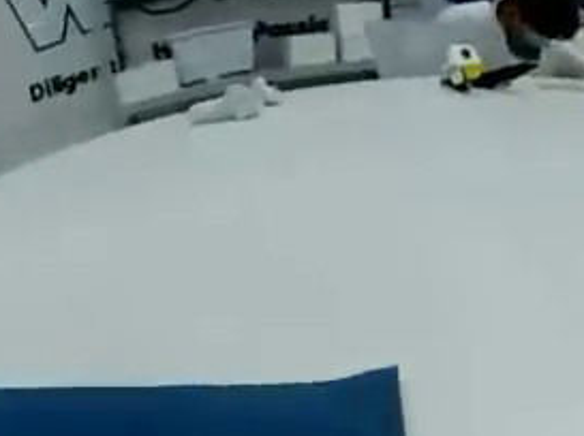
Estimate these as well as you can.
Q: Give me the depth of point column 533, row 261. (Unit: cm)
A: 24.1 cm
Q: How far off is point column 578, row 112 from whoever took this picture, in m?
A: 0.650 m
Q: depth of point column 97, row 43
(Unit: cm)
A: 227.1 cm
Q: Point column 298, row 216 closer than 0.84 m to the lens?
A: yes
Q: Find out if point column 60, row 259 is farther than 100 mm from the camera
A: yes
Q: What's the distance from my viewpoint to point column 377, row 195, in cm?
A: 35.8 cm
